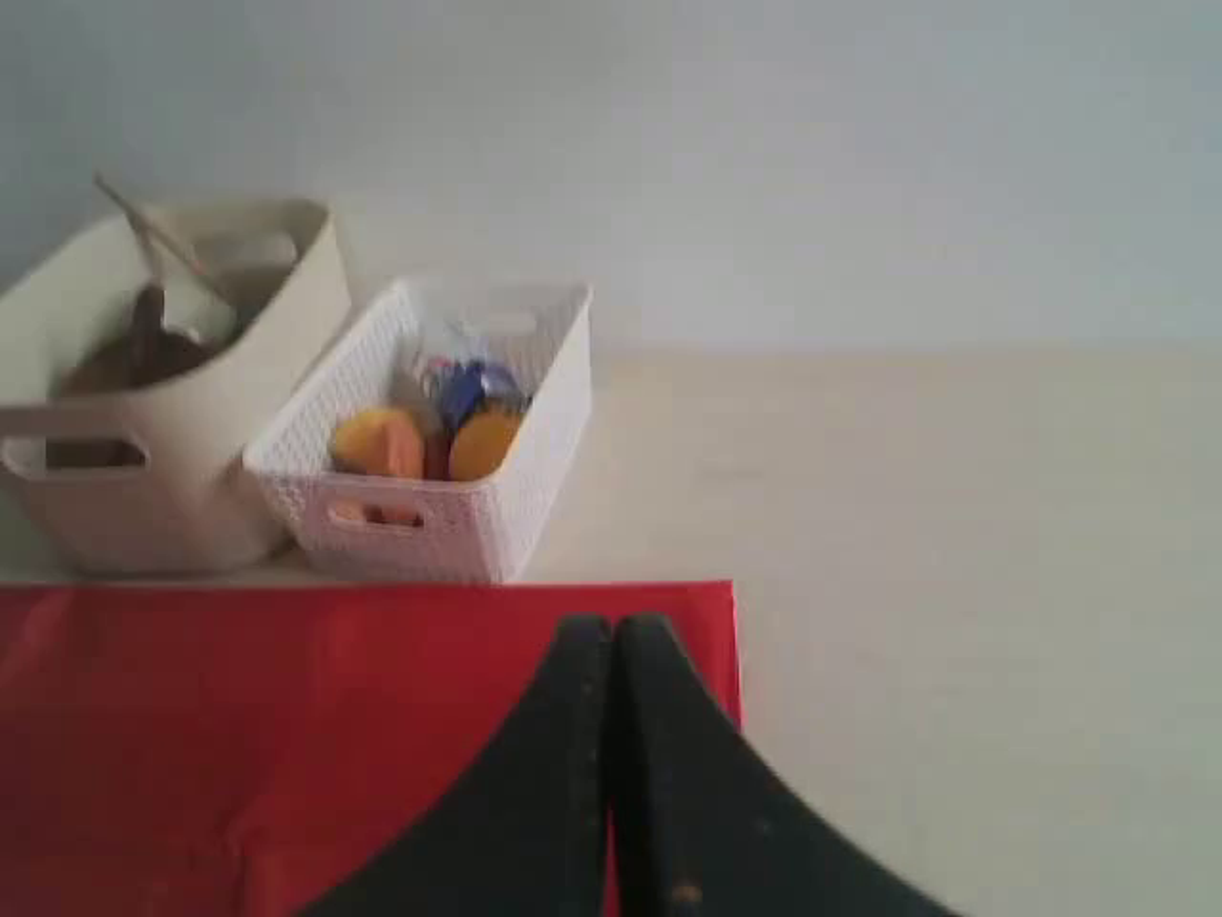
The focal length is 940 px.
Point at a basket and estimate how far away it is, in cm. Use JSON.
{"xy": [478, 530], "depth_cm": 48.4}
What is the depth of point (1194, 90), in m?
0.524
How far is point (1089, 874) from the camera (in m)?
0.370
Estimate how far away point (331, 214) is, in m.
0.623
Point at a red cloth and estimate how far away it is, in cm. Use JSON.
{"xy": [214, 749], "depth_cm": 44.5}
